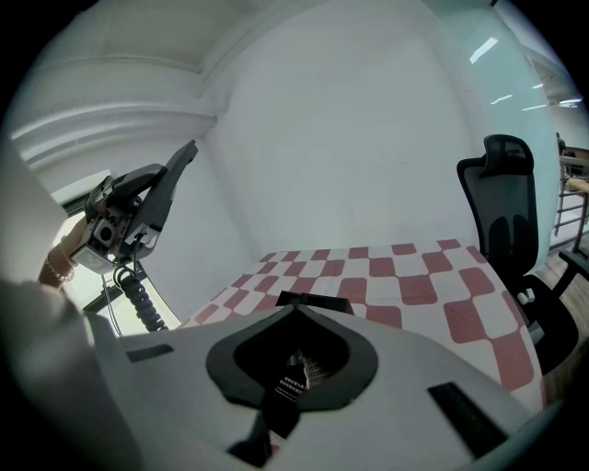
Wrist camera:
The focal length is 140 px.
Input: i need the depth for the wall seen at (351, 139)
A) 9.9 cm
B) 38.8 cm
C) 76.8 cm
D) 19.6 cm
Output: C)
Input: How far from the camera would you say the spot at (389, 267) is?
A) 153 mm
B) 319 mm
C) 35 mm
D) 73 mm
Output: B)
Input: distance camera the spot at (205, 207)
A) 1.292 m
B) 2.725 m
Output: A)
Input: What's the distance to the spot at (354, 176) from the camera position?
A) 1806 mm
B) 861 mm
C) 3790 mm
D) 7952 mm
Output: B)
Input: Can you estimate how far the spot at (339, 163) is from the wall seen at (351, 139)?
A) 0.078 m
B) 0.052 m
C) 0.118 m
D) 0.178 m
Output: D)
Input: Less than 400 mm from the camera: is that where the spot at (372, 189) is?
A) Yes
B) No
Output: B)
